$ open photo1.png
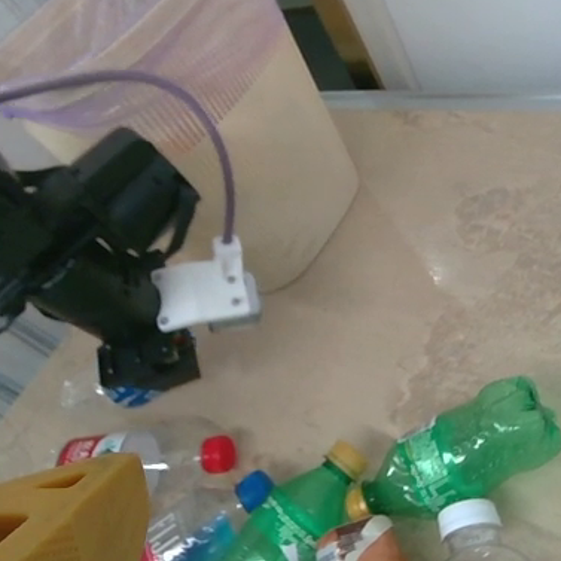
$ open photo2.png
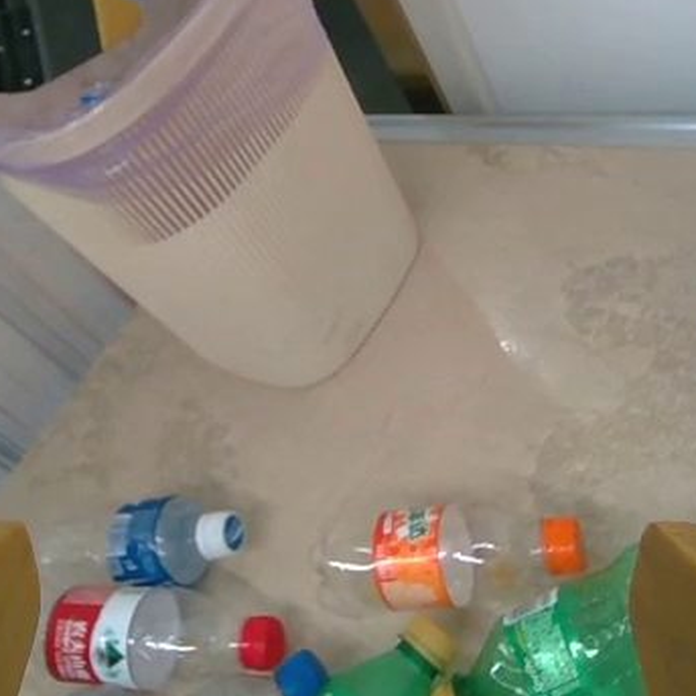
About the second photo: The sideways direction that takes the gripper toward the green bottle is right.
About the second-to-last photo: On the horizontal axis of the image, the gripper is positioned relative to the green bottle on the left.
